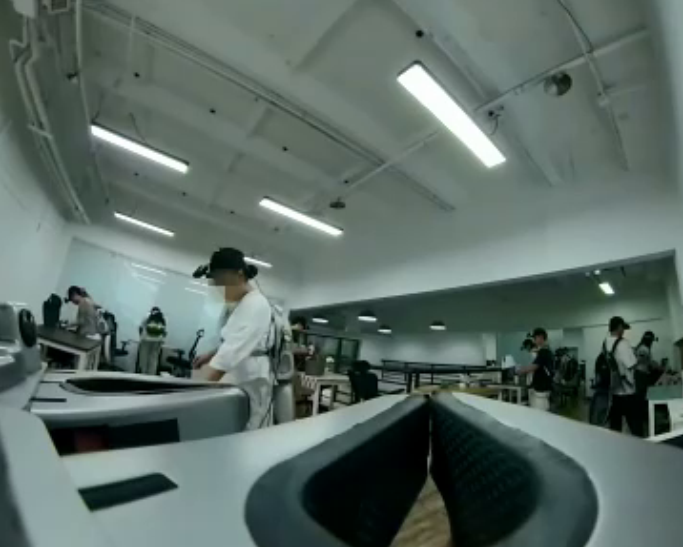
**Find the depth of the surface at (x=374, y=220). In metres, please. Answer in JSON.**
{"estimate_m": 5.016}

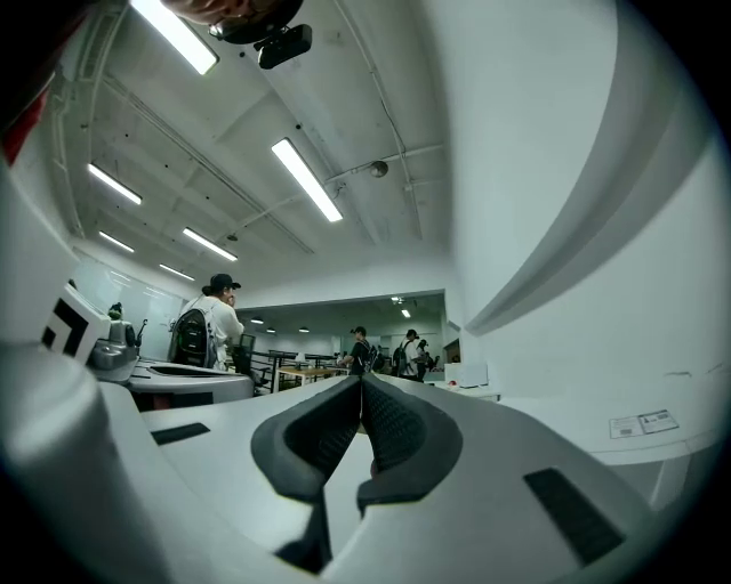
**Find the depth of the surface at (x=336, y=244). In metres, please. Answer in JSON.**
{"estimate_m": 3.483}

